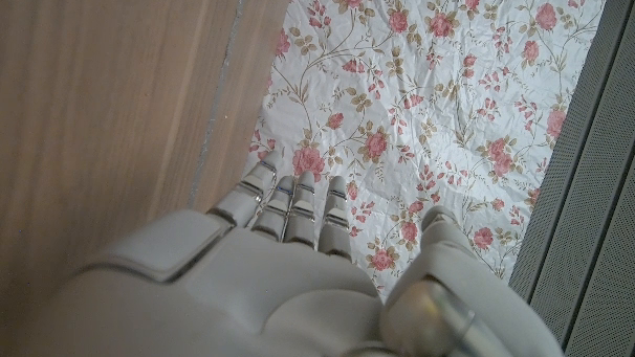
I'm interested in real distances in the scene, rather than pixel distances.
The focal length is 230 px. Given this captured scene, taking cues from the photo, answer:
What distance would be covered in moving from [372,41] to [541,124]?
1.714ft

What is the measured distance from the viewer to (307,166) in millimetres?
571

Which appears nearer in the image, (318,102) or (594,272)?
(318,102)

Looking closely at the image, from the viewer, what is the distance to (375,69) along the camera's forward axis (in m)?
0.584

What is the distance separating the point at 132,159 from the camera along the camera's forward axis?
173 millimetres

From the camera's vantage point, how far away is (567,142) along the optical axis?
1160 mm

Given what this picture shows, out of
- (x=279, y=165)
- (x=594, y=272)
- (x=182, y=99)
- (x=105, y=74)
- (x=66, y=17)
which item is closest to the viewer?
(x=66, y=17)

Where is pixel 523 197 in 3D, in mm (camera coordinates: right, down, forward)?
(589, 51, 652)

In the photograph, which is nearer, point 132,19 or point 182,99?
point 132,19

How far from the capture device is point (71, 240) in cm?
13.9

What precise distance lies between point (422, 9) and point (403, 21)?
2.17 inches

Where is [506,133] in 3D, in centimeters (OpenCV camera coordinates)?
(51.9, -11.3, 63.3)

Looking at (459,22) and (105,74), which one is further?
(459,22)

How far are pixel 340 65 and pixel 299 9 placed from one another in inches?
5.66

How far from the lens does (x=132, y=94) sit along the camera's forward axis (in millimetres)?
158

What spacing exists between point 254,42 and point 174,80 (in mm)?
212

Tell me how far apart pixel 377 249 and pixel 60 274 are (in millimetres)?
574

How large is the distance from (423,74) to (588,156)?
1.226 meters

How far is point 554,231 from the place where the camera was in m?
1.175

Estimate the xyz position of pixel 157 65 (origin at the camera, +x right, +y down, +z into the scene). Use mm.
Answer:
(-114, -74, 174)

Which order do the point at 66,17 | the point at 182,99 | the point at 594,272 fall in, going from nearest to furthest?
1. the point at 66,17
2. the point at 182,99
3. the point at 594,272

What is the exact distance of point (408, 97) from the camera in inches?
23.59

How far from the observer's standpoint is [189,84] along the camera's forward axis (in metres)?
0.221
